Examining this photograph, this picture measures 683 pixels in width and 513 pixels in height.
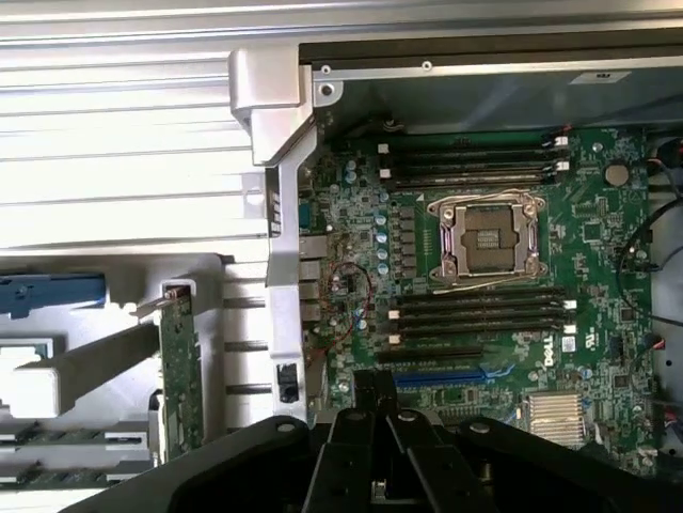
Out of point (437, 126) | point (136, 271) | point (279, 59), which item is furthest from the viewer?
point (136, 271)

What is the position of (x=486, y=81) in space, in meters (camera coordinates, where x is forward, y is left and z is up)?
(0.227, -0.079, 0.097)

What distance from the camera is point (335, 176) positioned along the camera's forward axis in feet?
1.169

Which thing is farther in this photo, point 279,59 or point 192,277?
point 192,277

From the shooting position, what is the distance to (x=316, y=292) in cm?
34.4

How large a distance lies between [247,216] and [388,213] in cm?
12.6

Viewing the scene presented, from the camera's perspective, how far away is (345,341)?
1.183 ft

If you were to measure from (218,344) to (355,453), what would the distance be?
12.29 inches

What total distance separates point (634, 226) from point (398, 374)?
0.240m

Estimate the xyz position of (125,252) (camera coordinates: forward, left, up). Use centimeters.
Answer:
(37.6, 19.4, 0.8)

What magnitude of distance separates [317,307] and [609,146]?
0.932 ft

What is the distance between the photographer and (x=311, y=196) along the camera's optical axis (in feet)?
1.169

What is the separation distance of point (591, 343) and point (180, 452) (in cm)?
35.1

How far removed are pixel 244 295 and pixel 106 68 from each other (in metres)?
0.239

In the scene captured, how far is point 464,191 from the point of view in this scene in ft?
1.168

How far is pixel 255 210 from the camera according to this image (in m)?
0.375

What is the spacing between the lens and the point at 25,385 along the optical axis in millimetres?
233

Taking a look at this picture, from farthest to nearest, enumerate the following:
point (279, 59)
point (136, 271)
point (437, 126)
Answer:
1. point (136, 271)
2. point (437, 126)
3. point (279, 59)

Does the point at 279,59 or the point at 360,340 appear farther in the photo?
the point at 360,340

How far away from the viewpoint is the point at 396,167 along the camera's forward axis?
35.1cm

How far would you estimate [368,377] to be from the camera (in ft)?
0.476

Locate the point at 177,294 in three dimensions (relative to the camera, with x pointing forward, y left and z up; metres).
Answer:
(0.325, 0.126, -0.026)
